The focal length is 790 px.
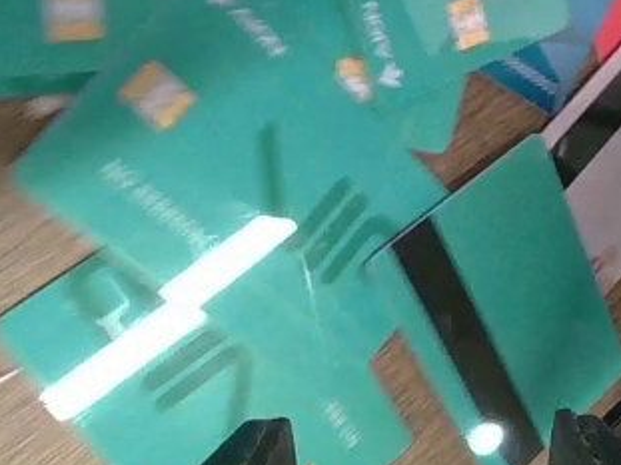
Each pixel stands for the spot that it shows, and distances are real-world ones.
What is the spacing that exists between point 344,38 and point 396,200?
0.125 ft

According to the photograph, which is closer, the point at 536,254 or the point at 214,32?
the point at 214,32

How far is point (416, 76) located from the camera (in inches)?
6.44

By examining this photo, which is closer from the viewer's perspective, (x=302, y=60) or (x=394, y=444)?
(x=302, y=60)

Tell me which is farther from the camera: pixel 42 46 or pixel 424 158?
pixel 424 158

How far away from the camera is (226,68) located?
0.487 feet

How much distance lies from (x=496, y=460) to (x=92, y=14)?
150 millimetres

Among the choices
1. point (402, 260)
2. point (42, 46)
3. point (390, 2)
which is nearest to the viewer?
point (42, 46)

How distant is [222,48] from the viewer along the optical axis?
5.79 inches

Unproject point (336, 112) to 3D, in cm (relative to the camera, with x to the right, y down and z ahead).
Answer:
(0.6, -2.5, 16.0)

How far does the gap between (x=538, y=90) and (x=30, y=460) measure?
0.132 metres

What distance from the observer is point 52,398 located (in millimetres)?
155

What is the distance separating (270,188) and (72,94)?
1.62 inches

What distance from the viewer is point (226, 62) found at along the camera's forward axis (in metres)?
0.148

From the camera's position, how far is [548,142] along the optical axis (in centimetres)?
18.5

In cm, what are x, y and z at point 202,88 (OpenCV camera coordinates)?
(-2.0, -2.7, 14.8)

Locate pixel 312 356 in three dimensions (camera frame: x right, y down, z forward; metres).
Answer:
(0.001, 0.027, 0.175)

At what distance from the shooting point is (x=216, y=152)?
6.02 inches

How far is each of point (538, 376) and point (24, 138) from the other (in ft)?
0.457

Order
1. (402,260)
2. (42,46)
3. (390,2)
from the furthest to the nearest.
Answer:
1. (402,260)
2. (390,2)
3. (42,46)

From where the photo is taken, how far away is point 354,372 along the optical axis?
0.595 feet

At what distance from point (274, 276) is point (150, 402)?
3.4 cm

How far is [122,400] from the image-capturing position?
6.33 inches
